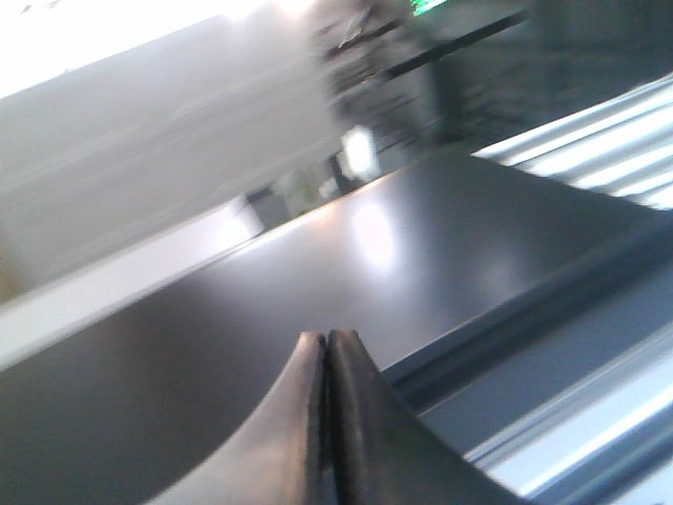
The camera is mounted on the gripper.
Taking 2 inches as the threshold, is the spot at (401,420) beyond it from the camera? yes
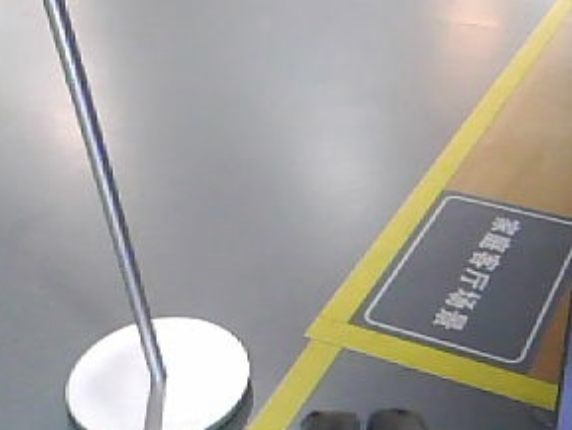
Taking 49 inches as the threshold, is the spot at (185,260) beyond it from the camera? yes
